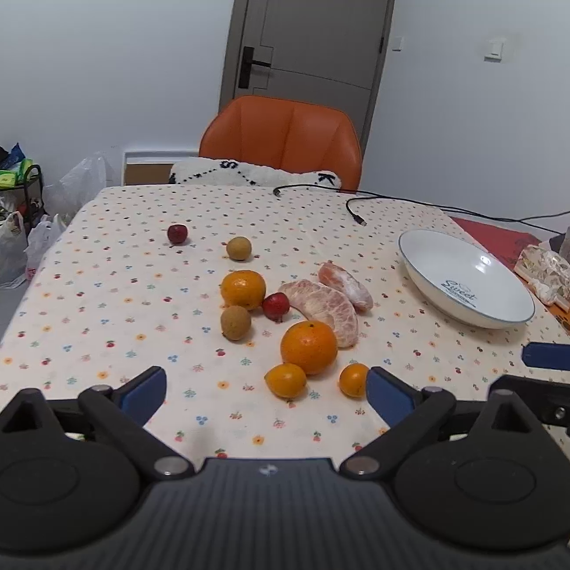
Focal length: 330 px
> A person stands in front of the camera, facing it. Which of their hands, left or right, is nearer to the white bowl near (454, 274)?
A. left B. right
A
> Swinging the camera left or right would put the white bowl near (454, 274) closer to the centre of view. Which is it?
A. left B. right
B
